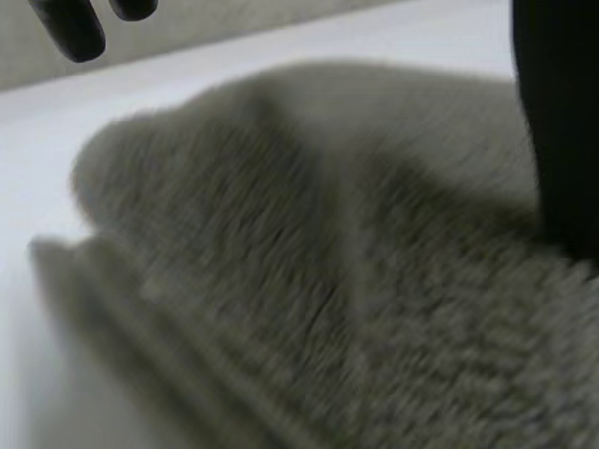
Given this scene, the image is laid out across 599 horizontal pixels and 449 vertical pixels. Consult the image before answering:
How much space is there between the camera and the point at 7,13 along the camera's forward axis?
585mm

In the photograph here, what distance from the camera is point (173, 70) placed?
624 millimetres

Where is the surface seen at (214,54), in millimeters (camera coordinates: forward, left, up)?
(663, 102, 204)

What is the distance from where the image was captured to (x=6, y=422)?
0.27 metres

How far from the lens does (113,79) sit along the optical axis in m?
0.61

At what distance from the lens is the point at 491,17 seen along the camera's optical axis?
72.8cm

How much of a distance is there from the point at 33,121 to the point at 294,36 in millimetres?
345

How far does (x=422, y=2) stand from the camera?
2.692ft

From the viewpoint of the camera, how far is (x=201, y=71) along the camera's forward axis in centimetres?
61.3

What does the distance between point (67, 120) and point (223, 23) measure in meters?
0.27

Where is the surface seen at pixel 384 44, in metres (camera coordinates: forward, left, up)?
(0.650, -0.100, 0.213)

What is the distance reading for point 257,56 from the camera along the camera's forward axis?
0.65 metres

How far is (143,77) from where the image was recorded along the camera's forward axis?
2.003 ft

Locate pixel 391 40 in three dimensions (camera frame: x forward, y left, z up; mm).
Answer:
(665, -111, 223)
